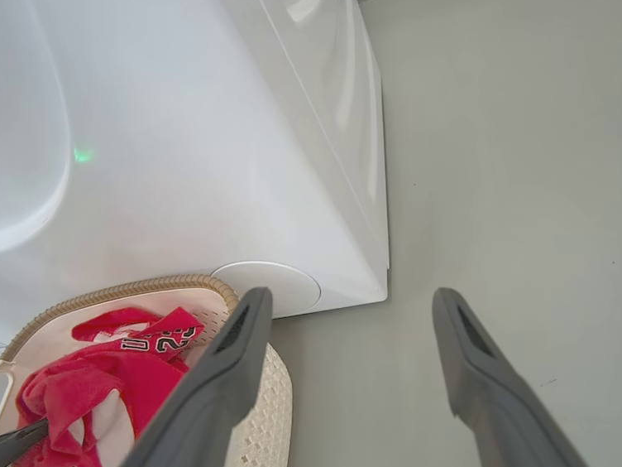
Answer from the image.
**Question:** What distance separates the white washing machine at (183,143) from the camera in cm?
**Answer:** 28.0 cm

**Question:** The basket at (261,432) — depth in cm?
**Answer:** 33.2 cm

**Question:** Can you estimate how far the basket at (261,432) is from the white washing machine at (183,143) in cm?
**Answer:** 23.4 cm

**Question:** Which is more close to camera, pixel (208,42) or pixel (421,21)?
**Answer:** pixel (208,42)

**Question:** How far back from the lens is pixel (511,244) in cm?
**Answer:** 45.7 cm

